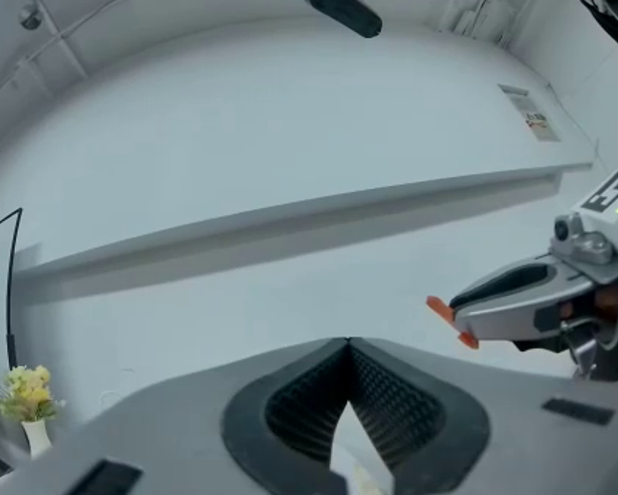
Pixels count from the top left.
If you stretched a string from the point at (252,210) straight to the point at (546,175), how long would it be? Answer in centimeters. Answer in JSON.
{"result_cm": 182}
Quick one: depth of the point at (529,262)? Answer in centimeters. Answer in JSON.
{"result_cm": 14}
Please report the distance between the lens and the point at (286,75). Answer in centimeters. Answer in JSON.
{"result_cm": 96}
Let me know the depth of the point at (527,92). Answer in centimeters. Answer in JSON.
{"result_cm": 104}
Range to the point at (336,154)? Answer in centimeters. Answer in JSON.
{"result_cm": 82}
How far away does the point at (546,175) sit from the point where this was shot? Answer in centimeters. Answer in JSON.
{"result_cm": 93}
